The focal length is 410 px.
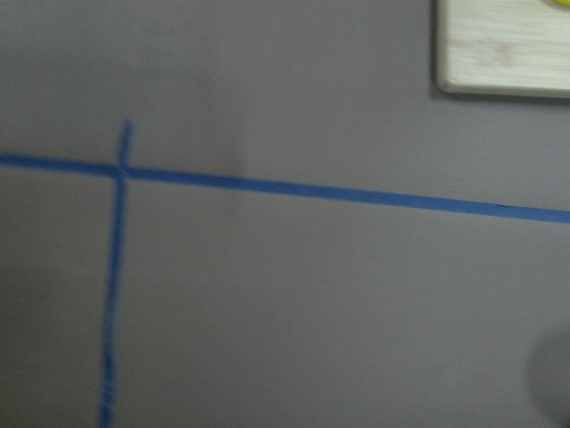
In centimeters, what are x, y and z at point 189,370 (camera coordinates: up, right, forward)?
(-12.3, -7.7, 33.2)

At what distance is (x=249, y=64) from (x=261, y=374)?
0.25 m

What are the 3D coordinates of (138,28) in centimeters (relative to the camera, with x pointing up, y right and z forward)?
(15.2, -11.9, 33.4)

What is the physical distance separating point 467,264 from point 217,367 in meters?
0.22

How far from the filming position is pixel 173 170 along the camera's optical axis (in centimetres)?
33.3

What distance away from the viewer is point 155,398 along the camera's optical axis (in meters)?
0.33

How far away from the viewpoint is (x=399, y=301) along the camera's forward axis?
0.33 m

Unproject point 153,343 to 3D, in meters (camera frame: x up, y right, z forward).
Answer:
(-0.102, -0.106, 0.332)

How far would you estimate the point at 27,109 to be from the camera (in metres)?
0.34

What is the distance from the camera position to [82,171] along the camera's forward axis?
33.3cm

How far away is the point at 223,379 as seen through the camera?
33.2cm

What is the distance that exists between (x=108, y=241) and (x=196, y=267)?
74 mm

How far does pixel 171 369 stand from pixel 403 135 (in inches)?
10.40

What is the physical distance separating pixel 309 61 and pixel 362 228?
0.14 metres

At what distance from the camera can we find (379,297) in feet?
1.09

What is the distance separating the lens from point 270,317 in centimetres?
33.2

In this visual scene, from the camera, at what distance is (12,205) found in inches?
13.15

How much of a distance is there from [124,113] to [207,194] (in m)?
0.09
